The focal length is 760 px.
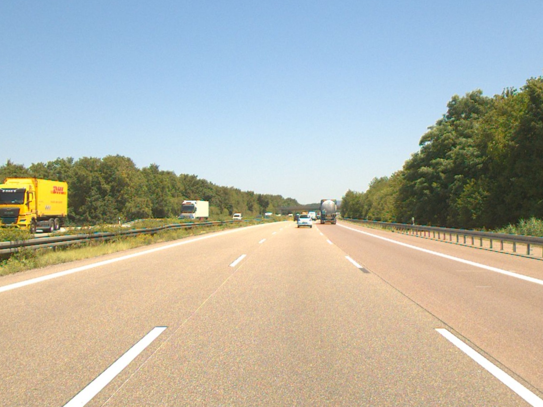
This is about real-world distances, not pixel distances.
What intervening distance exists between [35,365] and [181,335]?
2.36m

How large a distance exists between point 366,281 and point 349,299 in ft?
11.9

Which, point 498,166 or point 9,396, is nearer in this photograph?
point 9,396

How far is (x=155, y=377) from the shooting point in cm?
727

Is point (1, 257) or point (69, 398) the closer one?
point (69, 398)

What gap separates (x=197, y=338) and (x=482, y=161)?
63028mm

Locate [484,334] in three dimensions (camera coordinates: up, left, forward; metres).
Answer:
(-1.64, -2.78, 9.86)

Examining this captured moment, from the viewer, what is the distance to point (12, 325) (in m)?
10.5

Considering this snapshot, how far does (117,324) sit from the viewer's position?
10.6 meters

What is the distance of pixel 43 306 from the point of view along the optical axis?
1265 centimetres

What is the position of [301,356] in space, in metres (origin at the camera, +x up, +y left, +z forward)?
(-1.59, -0.32, 8.29)

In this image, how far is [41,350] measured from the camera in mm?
8584

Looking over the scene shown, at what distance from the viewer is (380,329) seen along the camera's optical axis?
33.8 feet

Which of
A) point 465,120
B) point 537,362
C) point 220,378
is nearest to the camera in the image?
point 220,378

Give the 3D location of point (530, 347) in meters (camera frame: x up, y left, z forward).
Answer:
(-1.63, -3.09, 8.97)

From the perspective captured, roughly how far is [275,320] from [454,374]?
4.09 meters

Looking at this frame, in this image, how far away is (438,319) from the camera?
11.3 metres

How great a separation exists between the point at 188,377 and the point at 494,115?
6897 cm

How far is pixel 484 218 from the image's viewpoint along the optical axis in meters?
61.6

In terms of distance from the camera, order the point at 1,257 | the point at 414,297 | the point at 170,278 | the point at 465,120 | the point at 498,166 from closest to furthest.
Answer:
the point at 414,297 < the point at 170,278 < the point at 1,257 < the point at 498,166 < the point at 465,120

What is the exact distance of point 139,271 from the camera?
20.2 m

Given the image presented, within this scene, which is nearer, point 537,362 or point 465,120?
point 537,362

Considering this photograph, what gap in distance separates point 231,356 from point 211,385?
5.00ft
